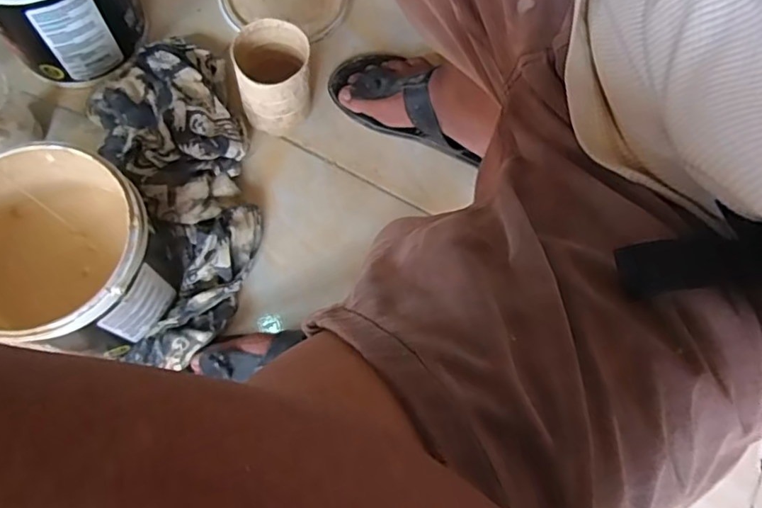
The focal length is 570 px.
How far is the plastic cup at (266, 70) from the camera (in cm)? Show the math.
Endpoints: (270, 18), (270, 134)
Physical span ≈ 14.0 cm
Apparent span = 134 − 18 = 116 px
Distance from the camera = focal length × physical span / apparent span = 570 × 14.0 / 116 = 68.8 cm
